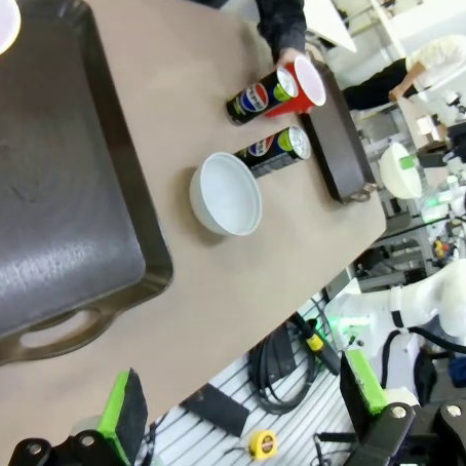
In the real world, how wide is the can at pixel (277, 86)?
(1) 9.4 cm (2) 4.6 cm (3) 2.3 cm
2
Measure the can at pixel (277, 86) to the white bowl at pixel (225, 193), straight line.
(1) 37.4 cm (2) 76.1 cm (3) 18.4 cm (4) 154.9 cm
3
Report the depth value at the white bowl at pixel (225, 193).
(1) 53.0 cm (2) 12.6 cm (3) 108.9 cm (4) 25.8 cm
1
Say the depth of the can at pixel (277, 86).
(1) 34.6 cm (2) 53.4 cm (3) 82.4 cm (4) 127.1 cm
2
